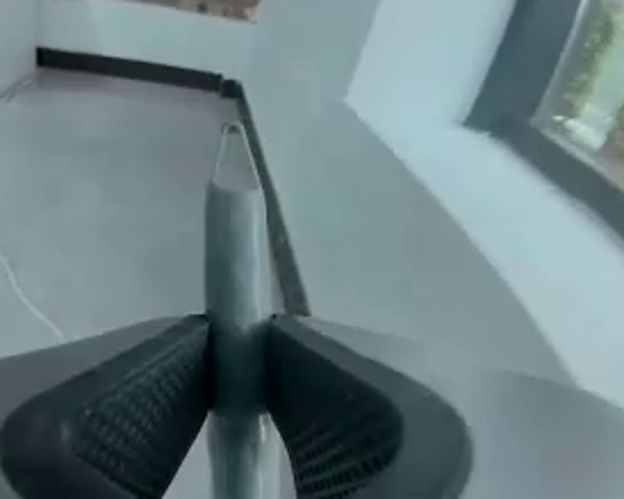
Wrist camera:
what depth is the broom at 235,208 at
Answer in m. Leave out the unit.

0.102

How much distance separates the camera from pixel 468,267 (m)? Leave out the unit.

0.291

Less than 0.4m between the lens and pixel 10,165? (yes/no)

No

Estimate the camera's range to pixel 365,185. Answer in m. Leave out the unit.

0.436

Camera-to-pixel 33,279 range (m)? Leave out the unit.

0.500

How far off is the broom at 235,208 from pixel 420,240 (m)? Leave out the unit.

0.273

